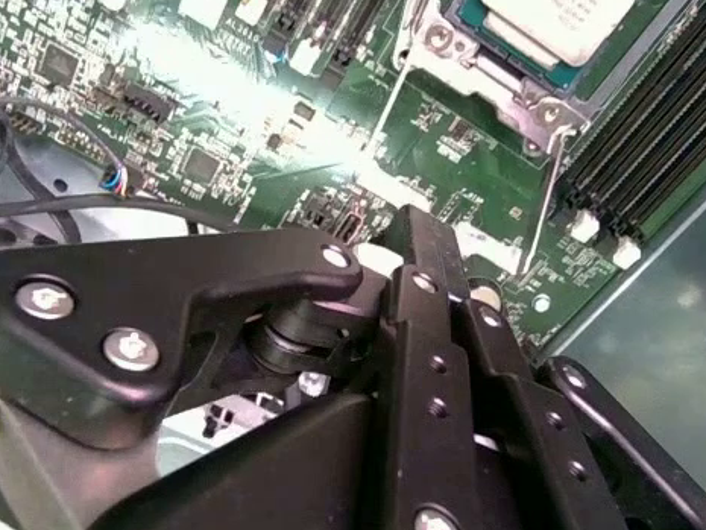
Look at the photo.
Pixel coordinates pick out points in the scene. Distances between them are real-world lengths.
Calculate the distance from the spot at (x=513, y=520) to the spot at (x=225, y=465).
41 mm.
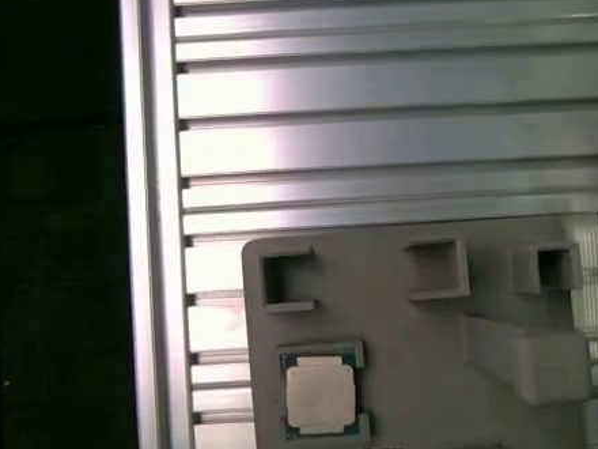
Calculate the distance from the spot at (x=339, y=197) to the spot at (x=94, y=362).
1008 mm.
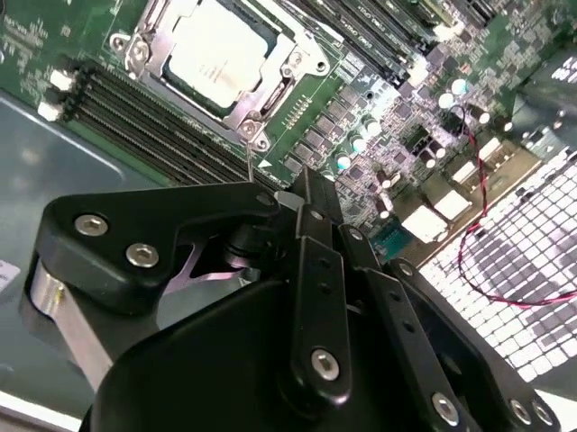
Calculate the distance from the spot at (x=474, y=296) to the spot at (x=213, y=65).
179 mm.
